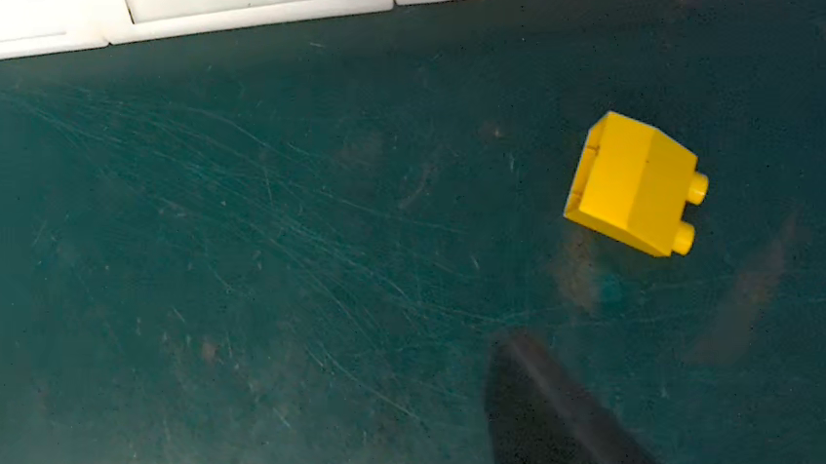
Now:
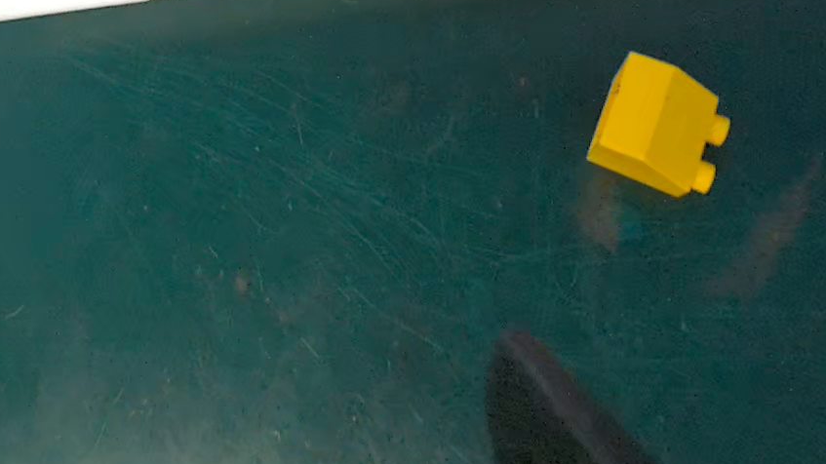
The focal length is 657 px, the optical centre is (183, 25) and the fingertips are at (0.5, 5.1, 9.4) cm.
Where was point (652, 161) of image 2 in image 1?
[634, 225]
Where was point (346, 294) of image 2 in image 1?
[319, 361]
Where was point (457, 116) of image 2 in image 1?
[431, 169]
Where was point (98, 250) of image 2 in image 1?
[58, 313]
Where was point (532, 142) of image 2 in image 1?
[508, 197]
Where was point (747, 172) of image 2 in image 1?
[725, 231]
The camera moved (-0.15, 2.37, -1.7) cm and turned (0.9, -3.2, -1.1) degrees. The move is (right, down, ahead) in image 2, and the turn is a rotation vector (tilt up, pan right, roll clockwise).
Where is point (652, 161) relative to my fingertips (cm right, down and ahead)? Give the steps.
Match in image 1: (634, 225)
Lens distortion: small
With the camera's turn undone = (634, 225) rotated by (-0.9, 3.2, 1.1) degrees = (688, 254)
Disparity in y = 254 − 161 = 93 px
Pixels from centre = 254 − 25 = 229 px
Depth = (focal length × move down − pixels from centre × move ahead) ÷ disparity = (657 × 2.37 − 229 × (-1.7)) ÷ 93 = (1557.09 − (-389.3)) ÷ 93 = 1946.39 ÷ 93 = 20.9 cm
Right of the camera ≈ 14.9 cm
Down from the camera ≈ 4.1 cm
Offset = (right, down, depth) − fingertips = (14.9, 4.1, 20.9) − (0.5, 5.1, 9.4) = (14.4, -1.0, 11.5) cm
Between the fingers? no
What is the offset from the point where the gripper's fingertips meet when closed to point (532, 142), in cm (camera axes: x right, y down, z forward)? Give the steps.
Match in image 1: (508, 197)
Lens distortion: small
With the camera's turn undone = (508, 197) rotated by (-0.9, 3.2, 1.1) degrees = (553, 220)
Disparity in y = 220 − 142 = 78 px
Pixels from centre = 220 − 25 = 195 px
Depth = (focal length × move down − pixels from centre × move ahead) ÷ disparity = (657 × 2.37 − 195 × (-1.7)) ÷ 78 = (1557.09 − (-331.5)) ÷ 78 = 1888.59 ÷ 78 = 24.2 cm
Right of the camera ≈ 12.9 cm
Down from the camera ≈ 4.0 cm
Offset = (right, down, depth) − fingertips = (12.9, 4.0, 24.2) − (0.5, 5.1, 9.4) = (12.4, -1.1, 14.8) cm
Between the fingers? no
